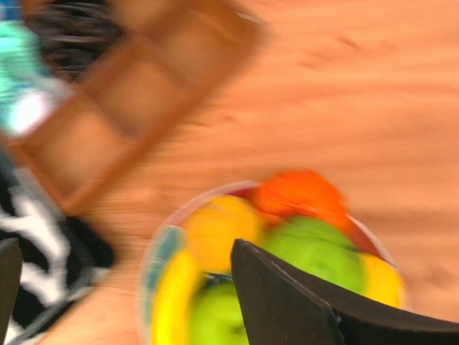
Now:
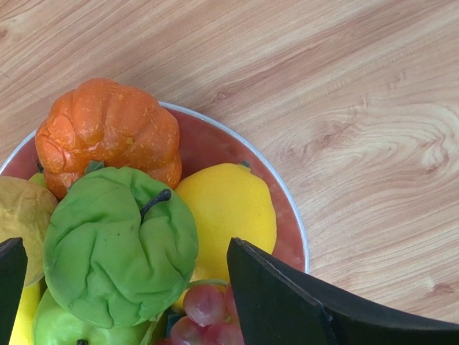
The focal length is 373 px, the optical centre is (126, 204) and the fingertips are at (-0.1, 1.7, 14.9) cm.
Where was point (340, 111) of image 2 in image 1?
[447, 262]
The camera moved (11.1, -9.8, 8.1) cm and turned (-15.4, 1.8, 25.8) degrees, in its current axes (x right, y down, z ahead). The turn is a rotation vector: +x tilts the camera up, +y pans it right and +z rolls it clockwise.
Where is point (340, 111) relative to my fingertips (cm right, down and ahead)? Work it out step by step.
Match in image 1: (447, 262)
Lens distortion: small
Without the rotation = (447, 262) rotated by (15.4, -1.8, -25.8) degrees = (412, 18)
Disparity in y = 18 − 111 = -93 px
Pixels from centre = 18 − 204 = -186 px
Depth = (focal length × move down − pixels from centre × move ahead) ÷ disparity = (373 × (-9.8) − (-186) × 8.1) ÷ (-93) = (-3655.4 − (-1506.6)) ÷ (-93) = -2148.8 ÷ (-93) = 23.1 cm
Right of the camera ≈ 13.4 cm
Down from the camera ≈ -5.8 cm
From the fingertips = (right, down, depth) − fingertips = (13.4, -5.8, 23.1) − (-0.1, 1.7, 14.9) = (13.5, -7.5, 8.2) cm
Would the fingertips close on that exact spot? no
